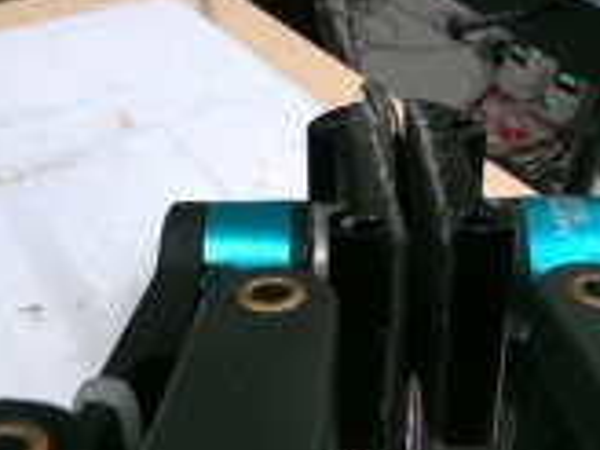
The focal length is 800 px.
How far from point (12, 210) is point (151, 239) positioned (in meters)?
0.085

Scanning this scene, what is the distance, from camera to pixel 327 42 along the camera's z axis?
155.4cm

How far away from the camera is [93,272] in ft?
1.403

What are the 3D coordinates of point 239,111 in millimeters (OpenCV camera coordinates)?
(-42, -79, 558)

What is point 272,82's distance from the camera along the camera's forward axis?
0.593m

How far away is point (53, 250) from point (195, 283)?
37.4cm

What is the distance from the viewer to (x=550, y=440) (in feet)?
0.247

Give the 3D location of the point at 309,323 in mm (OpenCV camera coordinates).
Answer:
(1, 9, 69)

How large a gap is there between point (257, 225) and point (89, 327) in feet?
1.067

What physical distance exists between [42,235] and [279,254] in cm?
38.6

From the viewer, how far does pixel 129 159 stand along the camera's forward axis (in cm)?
50.7

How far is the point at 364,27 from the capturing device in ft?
7.167

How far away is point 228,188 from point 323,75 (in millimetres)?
183

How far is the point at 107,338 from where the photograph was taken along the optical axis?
392mm

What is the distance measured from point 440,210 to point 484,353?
1.6cm

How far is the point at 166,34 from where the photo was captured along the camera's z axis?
642 millimetres

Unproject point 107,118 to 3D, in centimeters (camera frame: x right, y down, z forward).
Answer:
(-13.0, -7.2, 54.2)

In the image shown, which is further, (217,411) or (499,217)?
(499,217)

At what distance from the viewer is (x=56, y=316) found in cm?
40.2
